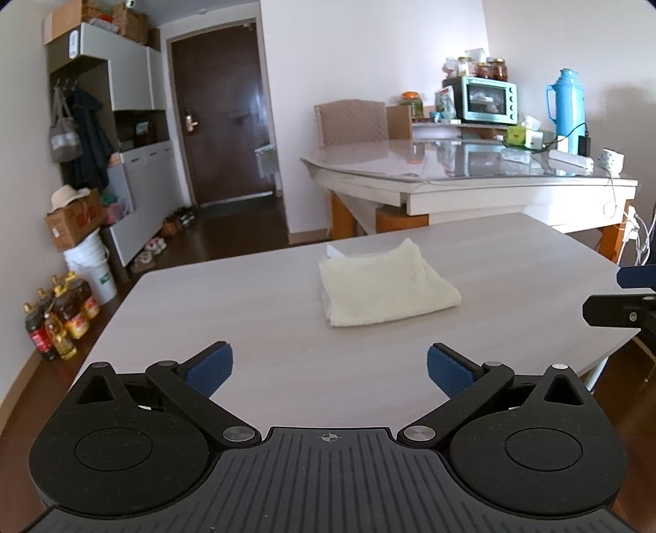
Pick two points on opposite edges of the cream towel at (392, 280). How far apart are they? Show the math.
Real size ≈ 15.0 cm
Edge pixels: (321, 288), (441, 276)
Size in pixels = √((441 - 321)² + (288 - 276)²) = 121 px
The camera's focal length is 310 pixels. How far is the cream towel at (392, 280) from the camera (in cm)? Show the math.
Distance = focal length · real size / size in pixels = 310 · 15.0 / 121 = 38.4 cm
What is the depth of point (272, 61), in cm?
155.4
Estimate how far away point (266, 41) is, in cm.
148.2
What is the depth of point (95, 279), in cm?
154.6
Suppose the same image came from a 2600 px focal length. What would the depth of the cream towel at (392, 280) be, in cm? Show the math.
Distance = focal length · real size / size in pixels = 2600 · 15.0 / 121 = 322.3 cm
